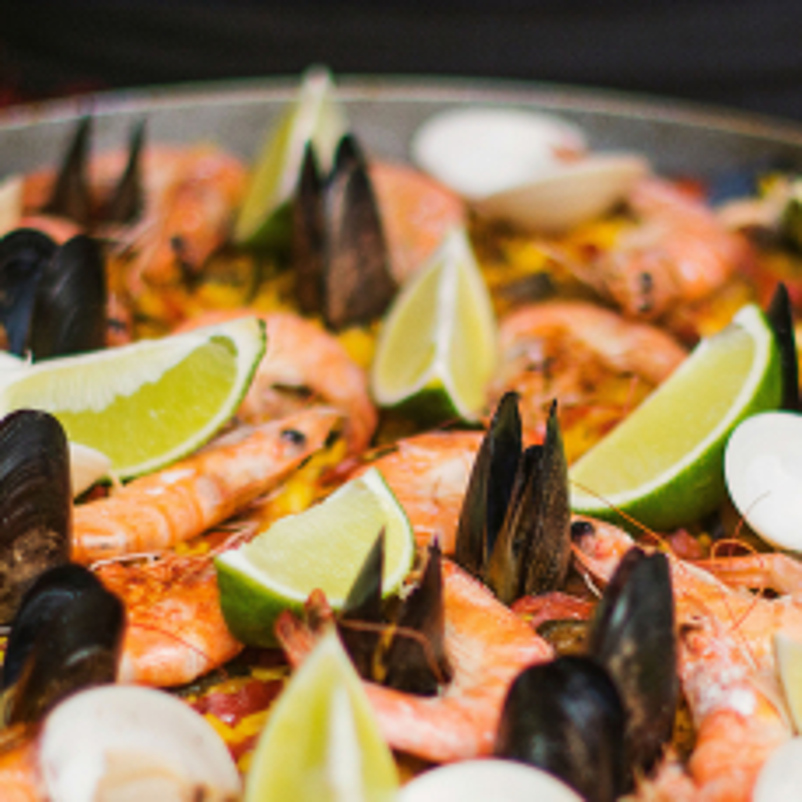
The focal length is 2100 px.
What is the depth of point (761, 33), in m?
0.624
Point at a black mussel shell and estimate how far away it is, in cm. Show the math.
Pixel: (642, 653)
Edges: (635, 548), (649, 768)
Apparent span = sqrt((649 - 635)**2 + (768 - 548)**2) = 220 px
True span ~ 4.0 cm
Depth = focal length * true span / apparent span = 2100 * 4.0 / 220 = 38.2 cm
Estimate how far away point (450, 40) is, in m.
0.628
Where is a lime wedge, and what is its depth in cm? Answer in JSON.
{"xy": [131, 393], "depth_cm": 46.5}
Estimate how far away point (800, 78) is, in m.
0.632
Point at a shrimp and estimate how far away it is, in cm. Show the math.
Pixel: (471, 684)
Edges: (292, 663), (548, 660)
Apparent span = sqrt((548 - 292)**2 + (663 - 660)**2) = 256 px
True span ~ 4.8 cm
Depth = focal length * true span / apparent span = 2100 * 4.8 / 256 = 39.4 cm
